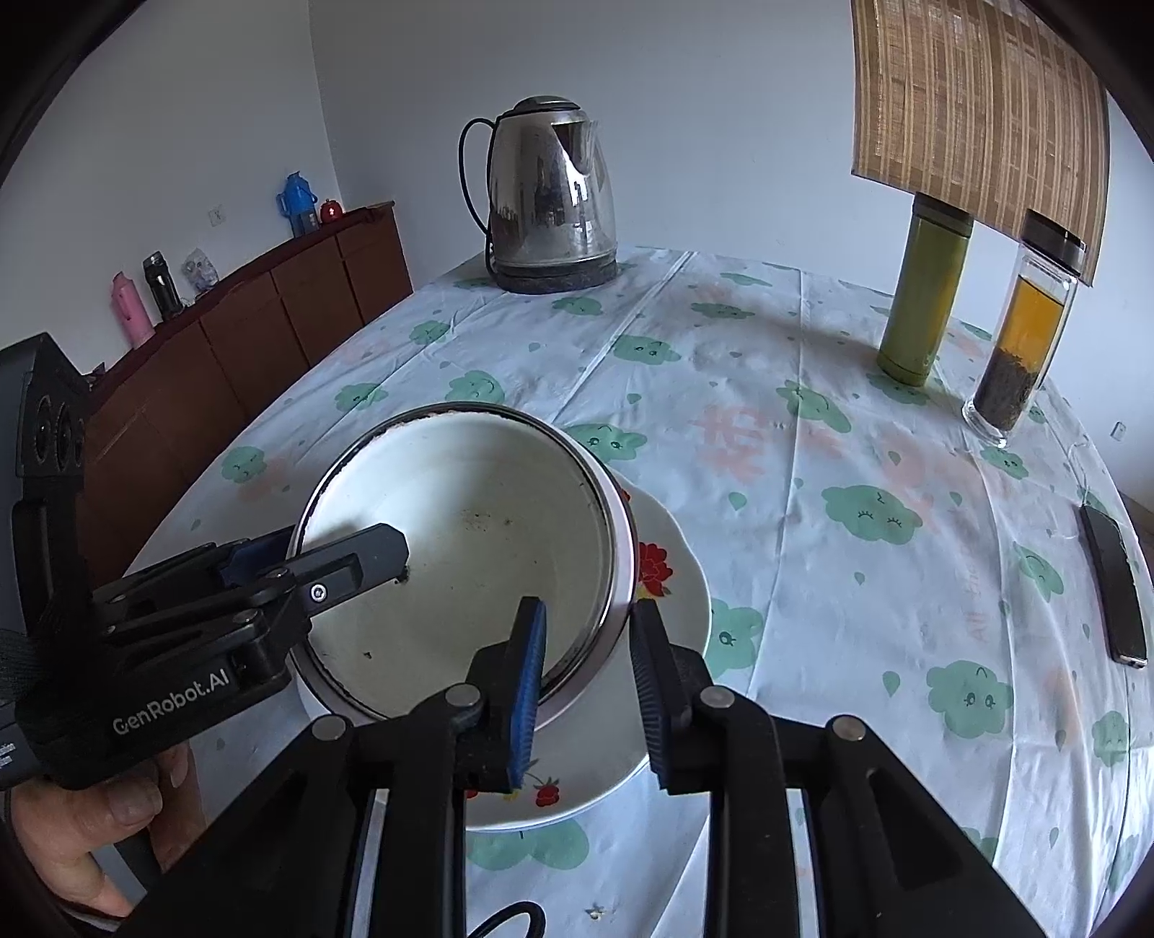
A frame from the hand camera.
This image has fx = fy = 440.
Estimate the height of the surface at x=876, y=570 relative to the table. 0.0 inches.
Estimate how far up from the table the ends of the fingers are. 2.9 inches.
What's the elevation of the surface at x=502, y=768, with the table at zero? 4.6 inches.
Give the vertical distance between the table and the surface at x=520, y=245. 2.1 inches.
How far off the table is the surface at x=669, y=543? 1.6 inches.
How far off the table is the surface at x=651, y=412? 0.0 inches.
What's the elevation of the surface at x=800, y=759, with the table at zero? 4.5 inches.
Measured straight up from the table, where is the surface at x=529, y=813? 1.6 inches.
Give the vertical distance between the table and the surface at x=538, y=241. 2.3 inches.
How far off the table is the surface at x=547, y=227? 3.0 inches.
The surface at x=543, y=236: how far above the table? 2.5 inches.
